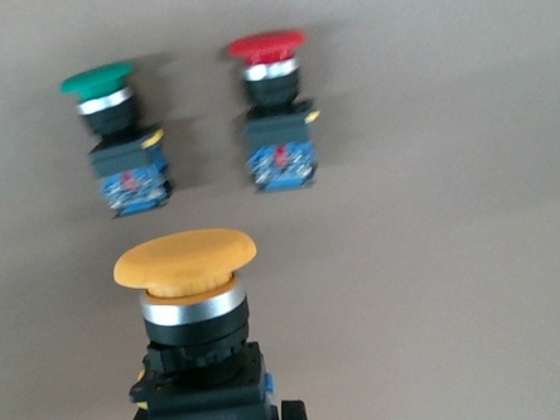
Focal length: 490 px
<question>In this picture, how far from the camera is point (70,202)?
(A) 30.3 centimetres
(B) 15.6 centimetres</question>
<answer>(A)</answer>
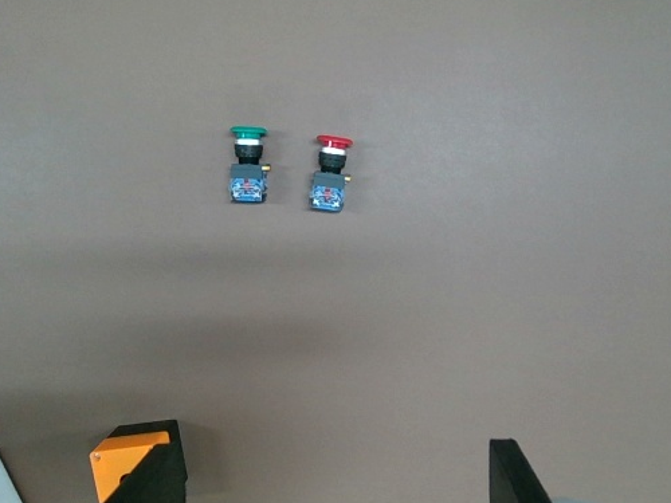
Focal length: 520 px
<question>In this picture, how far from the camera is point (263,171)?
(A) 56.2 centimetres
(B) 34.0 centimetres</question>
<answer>(A)</answer>
